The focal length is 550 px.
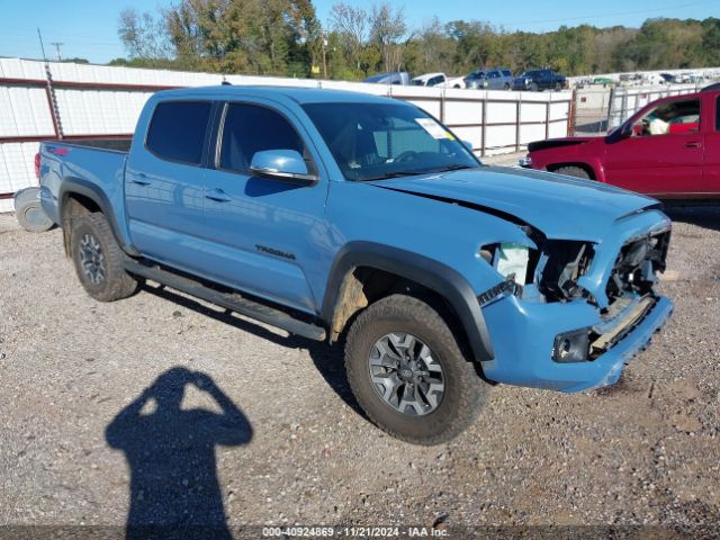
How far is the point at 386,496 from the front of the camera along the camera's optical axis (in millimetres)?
2738

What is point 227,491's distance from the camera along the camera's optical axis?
278 cm

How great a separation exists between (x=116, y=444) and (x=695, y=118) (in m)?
8.43

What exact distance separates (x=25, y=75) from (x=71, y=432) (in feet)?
29.3

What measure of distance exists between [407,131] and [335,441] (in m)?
2.24

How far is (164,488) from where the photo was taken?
2.81m

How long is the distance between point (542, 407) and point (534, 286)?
116cm

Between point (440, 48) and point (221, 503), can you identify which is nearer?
point (221, 503)

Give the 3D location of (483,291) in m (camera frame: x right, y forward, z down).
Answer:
(0.58, 2.59, 0.10)

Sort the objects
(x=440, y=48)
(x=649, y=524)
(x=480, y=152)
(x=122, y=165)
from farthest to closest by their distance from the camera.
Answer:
(x=440, y=48) → (x=480, y=152) → (x=122, y=165) → (x=649, y=524)

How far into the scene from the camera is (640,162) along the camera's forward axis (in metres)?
7.82

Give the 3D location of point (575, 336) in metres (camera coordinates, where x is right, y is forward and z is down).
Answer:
(1.05, 2.66, 0.33)

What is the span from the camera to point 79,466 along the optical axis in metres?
2.98

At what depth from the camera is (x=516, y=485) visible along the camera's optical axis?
2.80m

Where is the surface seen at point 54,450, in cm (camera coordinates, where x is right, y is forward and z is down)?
(-174, 313, 103)

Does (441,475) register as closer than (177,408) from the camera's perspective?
Yes

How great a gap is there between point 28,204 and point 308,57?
150 ft

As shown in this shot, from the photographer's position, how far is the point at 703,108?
7488 mm

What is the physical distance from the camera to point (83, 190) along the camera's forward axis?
5066 millimetres

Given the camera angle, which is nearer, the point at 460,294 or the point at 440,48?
the point at 460,294

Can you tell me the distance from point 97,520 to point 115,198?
9.77 feet

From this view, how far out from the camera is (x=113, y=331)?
479 centimetres

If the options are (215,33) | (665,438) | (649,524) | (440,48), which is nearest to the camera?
(649,524)
